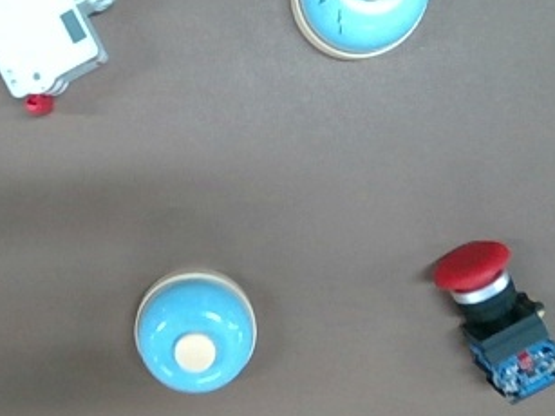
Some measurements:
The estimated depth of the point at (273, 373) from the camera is 37.8 cm.
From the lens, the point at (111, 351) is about 36.7 cm away.
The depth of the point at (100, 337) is 36.5 cm.
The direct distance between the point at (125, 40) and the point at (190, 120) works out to 5.0 cm.
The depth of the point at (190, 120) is 35.7 cm.
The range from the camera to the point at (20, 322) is 36.0 cm.
